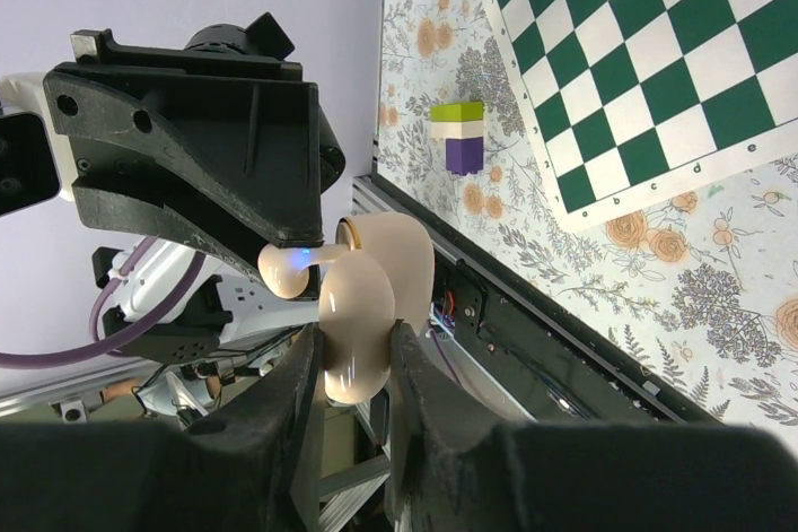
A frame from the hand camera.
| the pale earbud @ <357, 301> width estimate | 2.0 cm |
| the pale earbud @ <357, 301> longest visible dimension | 4.3 cm |
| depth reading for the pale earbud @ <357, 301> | 13.0 cm |
